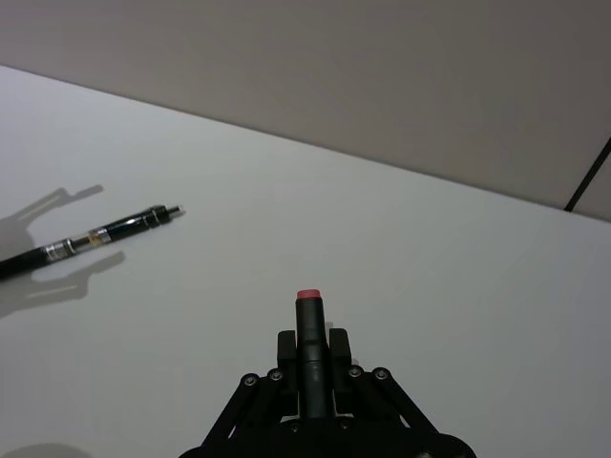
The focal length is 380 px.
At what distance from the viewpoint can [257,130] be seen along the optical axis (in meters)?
0.362

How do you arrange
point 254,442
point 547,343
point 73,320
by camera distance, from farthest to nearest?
1. point 73,320
2. point 547,343
3. point 254,442

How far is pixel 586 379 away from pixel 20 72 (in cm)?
66.6

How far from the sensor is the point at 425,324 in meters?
0.216

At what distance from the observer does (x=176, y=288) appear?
24.1 centimetres

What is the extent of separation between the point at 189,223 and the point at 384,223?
0.468 ft

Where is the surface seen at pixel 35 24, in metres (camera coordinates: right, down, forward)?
(-0.299, -0.230, 0.418)

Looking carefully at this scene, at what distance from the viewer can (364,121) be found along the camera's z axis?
297 millimetres

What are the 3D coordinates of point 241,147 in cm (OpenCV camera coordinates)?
(-5.7, -7.5, 34.3)

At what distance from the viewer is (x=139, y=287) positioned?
24.3cm

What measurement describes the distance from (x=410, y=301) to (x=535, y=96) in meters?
0.144

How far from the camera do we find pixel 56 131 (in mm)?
381

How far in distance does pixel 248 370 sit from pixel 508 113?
0.731 feet

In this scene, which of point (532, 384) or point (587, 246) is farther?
point (587, 246)

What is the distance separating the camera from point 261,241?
26.4 centimetres

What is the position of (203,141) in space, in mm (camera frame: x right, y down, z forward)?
(-93, -82, 352)

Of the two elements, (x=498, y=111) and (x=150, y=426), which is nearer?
(x=150, y=426)

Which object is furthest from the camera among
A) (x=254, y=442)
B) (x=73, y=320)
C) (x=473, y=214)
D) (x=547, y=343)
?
(x=473, y=214)

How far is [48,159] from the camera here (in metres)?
0.347

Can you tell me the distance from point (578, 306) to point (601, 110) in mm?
113

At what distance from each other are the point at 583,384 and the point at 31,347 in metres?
0.303

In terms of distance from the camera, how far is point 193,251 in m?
0.262

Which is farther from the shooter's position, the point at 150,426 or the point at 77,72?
the point at 77,72
